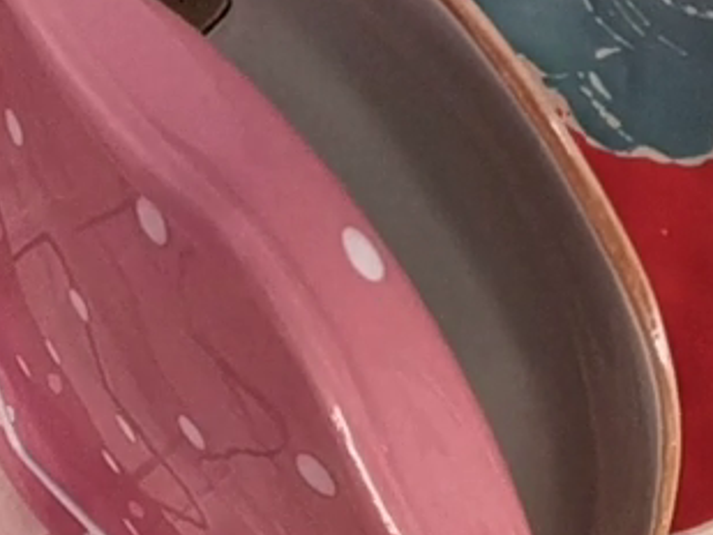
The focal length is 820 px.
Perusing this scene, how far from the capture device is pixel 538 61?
0.567 feet

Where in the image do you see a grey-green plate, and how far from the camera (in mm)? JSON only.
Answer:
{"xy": [448, 201], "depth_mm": 128}

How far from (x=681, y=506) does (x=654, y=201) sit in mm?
76

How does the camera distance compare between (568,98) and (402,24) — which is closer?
(402,24)

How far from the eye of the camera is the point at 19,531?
244 mm

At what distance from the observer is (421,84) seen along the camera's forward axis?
119 millimetres

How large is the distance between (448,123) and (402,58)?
0.012 metres

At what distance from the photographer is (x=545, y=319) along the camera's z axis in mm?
122

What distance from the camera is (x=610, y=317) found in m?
0.110

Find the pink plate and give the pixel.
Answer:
[146, 363]

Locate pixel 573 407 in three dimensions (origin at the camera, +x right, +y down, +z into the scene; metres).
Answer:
(0.034, 0.022, 0.124)

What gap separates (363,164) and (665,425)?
64 mm

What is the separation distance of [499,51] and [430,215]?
0.113 feet

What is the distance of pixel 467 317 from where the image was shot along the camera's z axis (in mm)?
133

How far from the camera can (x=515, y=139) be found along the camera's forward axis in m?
0.109

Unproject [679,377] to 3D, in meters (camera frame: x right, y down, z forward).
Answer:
(0.074, 0.026, 0.177)

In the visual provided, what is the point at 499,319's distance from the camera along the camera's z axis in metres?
0.129
